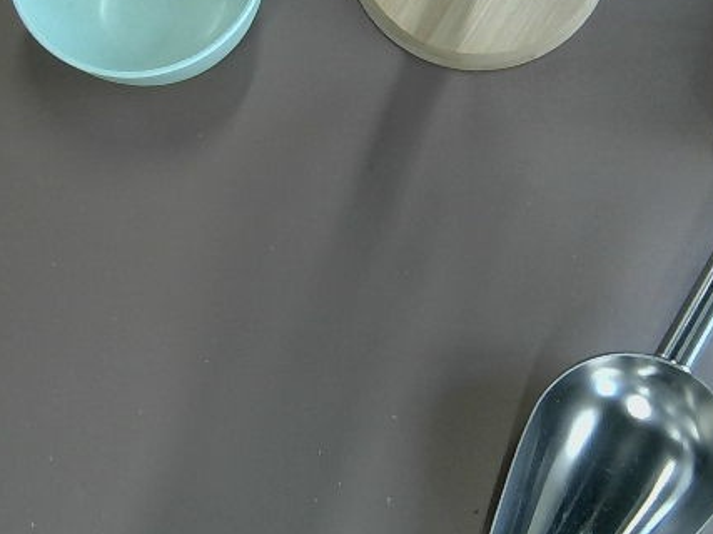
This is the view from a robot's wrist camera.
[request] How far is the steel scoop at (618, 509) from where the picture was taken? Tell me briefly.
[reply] The distance between the lens and the steel scoop at (618, 509) is 0.371 metres.
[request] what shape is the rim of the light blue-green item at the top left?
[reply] Round, cut off by the frame
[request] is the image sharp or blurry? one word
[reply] Sharp
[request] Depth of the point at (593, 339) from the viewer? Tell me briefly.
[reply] Relative to the camera, the point at (593, 339) sits at a depth of 0.410 metres.
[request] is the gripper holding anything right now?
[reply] No gripper fingers are visible, and nothing in view appears to be held.
